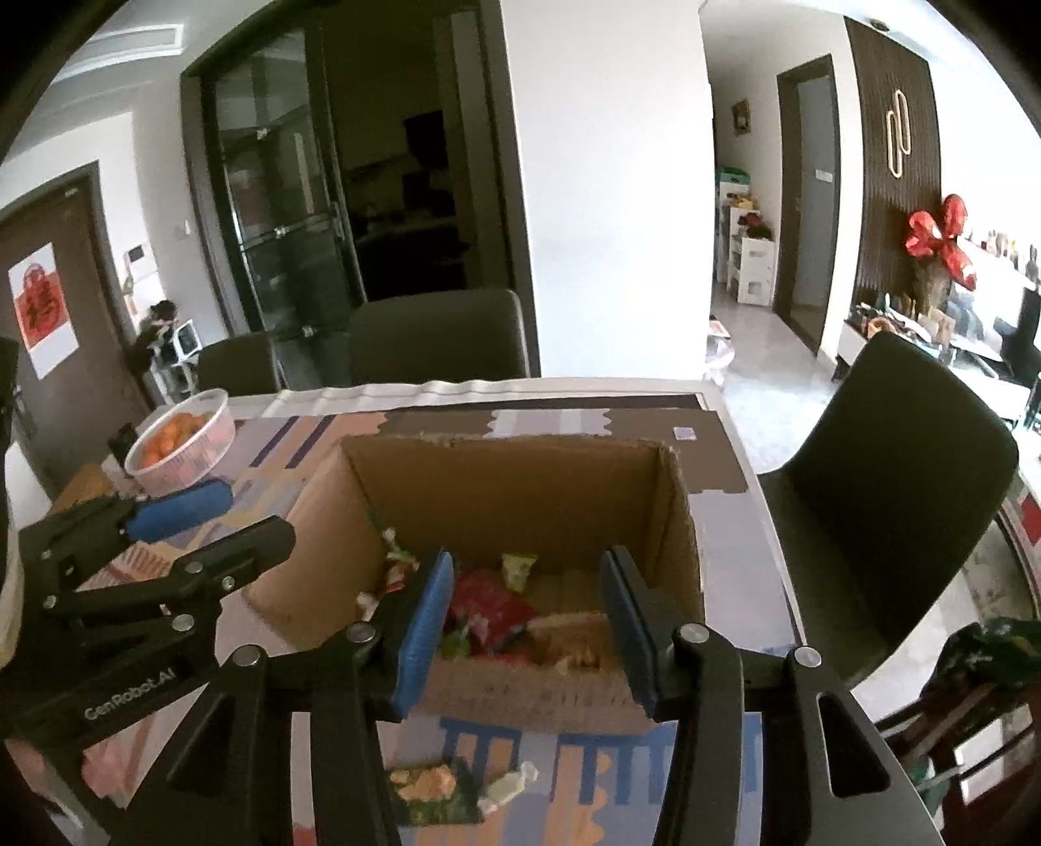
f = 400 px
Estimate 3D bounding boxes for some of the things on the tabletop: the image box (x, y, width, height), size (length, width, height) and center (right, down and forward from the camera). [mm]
1. green snack packet: [502, 553, 35, 41]; [27, 23, 34]; [0, 129, 314] mm

